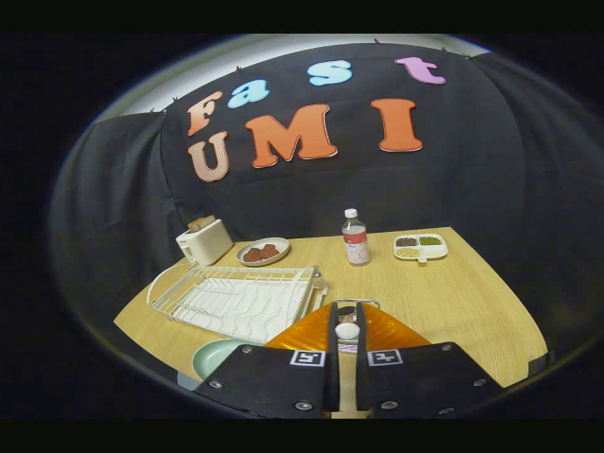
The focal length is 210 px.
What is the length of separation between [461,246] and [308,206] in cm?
57.0

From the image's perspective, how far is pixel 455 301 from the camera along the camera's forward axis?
0.315 metres

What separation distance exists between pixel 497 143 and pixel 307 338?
0.881m

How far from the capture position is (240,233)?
96.0 centimetres

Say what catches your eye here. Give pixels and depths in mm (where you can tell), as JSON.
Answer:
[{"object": "white wire dish rack", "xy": [234, 299]}, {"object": "small white spoon", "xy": [346, 330]}, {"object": "white toaster", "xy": [204, 241], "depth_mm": 686}, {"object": "orange basket", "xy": [395, 332], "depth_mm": 83}, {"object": "pale green plate", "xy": [214, 355], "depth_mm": 310}, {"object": "plastic bottle", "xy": [355, 238], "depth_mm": 495}]

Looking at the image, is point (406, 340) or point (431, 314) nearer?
point (406, 340)

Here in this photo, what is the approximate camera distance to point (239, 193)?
87.4 cm

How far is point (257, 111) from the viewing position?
71.0cm

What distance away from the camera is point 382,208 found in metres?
0.713

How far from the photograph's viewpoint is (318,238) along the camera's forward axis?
74.7cm

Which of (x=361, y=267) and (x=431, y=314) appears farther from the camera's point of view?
(x=361, y=267)

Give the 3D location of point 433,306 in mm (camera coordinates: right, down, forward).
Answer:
(263, 191, 328)

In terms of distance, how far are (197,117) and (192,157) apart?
24.1 centimetres

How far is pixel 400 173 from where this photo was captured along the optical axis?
0.645 meters

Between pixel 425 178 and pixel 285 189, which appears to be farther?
pixel 285 189

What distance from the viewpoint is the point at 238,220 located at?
93.3 cm

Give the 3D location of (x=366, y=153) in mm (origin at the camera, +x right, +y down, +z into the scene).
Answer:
(215, -299, 657)

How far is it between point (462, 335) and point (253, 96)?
108.3 cm
